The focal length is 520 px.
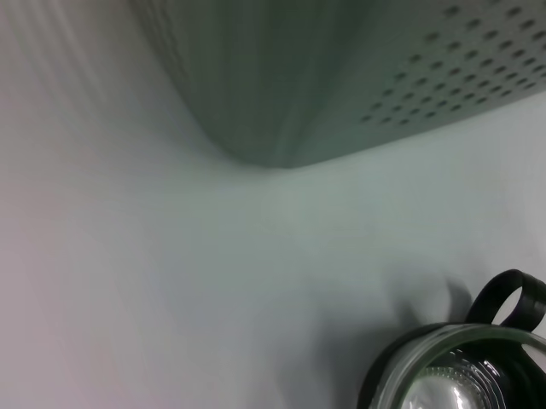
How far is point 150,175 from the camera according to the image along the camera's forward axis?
0.712 ft

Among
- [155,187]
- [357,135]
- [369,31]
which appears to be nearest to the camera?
[369,31]

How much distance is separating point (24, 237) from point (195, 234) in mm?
67

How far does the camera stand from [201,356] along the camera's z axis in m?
0.207

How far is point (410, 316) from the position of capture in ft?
0.712

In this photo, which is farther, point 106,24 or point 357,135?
point 106,24

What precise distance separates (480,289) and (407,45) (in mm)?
141

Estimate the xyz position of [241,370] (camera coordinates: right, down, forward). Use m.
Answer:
(-0.010, 0.065, 0.207)

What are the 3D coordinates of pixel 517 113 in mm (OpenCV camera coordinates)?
(114, -43, 239)

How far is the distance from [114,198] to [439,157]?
14.1 cm

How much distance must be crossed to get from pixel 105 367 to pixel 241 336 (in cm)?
5.3

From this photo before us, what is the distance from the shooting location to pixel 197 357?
206 millimetres

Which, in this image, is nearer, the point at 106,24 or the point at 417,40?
the point at 417,40

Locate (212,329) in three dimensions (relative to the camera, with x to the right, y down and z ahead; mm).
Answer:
(-22, 49, 209)

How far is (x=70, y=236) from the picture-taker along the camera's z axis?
210 millimetres

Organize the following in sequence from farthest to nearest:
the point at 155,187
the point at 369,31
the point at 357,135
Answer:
the point at 155,187 > the point at 357,135 > the point at 369,31

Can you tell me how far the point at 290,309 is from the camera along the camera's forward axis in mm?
214

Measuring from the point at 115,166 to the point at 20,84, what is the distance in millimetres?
53

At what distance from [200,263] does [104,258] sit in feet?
0.126

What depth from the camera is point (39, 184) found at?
0.697 ft

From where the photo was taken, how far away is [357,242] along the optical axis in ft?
0.726

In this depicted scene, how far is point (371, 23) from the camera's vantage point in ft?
0.323
